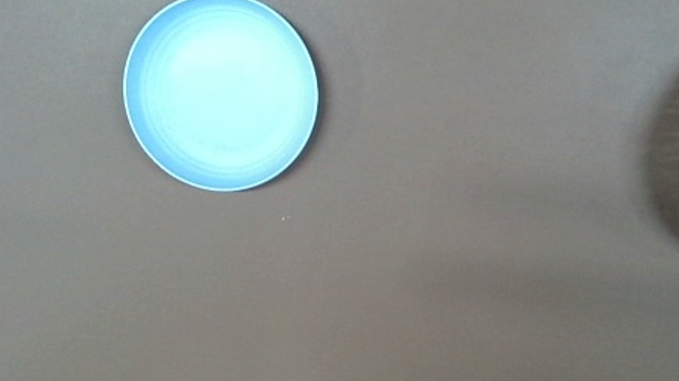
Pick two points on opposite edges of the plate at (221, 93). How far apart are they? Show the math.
Actual size ≈ 19.9 cm
Edges: (123, 92), (317, 92)
Size in pixels = 317 - 123 = 194 px
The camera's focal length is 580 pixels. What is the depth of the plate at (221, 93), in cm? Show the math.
Depth = focal length · actual size / size in pixels = 580 · 19.9 / 194 = 59.5 cm
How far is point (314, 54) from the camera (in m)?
0.605
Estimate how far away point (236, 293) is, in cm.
65.3
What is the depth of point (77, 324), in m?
0.664
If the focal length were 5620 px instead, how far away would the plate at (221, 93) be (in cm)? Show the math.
Depth = focal length · actual size / size in pixels = 5620 · 19.9 / 194 = 576.5 cm
